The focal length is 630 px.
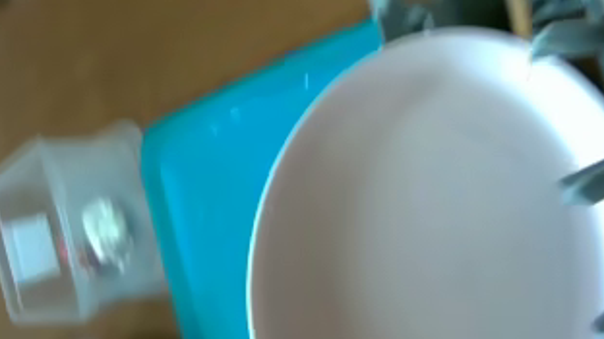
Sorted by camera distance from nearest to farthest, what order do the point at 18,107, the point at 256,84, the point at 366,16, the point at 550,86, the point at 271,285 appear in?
the point at 271,285 < the point at 550,86 < the point at 366,16 < the point at 256,84 < the point at 18,107

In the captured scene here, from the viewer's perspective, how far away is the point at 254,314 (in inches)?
7.82

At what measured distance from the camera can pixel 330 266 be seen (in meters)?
0.224

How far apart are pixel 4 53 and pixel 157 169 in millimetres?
514

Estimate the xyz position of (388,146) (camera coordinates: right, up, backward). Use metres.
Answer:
(0.032, 0.009, -0.236)

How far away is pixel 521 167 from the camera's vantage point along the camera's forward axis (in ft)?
0.865

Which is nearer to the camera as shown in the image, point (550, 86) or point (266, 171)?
point (550, 86)

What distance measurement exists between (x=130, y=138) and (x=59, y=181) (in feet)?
0.293

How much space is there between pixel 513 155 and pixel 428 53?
6.2cm

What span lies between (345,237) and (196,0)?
36.4 centimetres

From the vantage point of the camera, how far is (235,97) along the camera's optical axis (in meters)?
0.498

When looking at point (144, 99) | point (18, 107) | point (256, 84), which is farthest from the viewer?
point (18, 107)

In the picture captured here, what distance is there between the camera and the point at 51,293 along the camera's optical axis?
88.6 cm

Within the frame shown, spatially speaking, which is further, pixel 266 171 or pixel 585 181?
pixel 266 171

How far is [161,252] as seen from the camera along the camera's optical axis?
63.5 cm

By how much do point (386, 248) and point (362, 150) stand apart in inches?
1.53

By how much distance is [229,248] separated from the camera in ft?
1.840

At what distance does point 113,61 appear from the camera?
0.679 metres

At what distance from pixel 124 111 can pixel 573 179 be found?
546 millimetres

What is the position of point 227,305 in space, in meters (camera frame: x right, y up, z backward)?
(-0.069, -0.125, -0.583)

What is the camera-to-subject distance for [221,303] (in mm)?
588

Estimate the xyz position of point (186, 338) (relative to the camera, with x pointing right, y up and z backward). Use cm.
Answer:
(-11.6, -16.9, -63.3)
